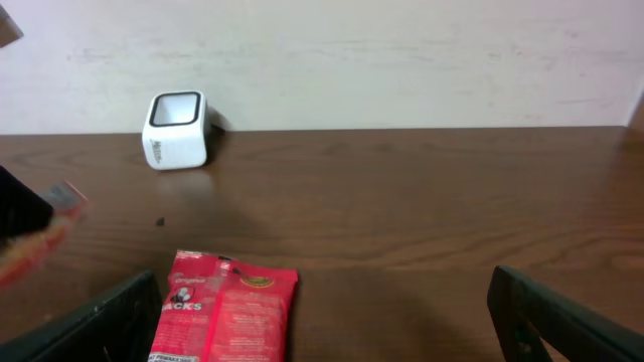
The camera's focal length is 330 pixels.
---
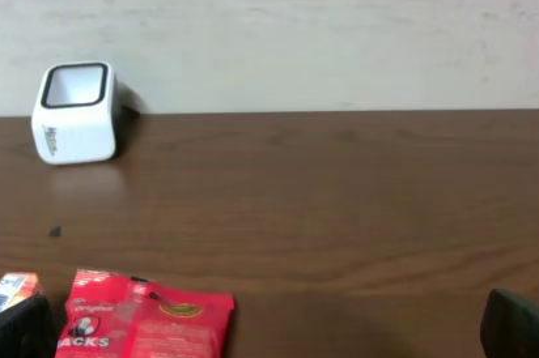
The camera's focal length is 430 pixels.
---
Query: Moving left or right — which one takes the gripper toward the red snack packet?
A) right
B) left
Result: B) left
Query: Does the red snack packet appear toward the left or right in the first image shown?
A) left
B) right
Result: A) left
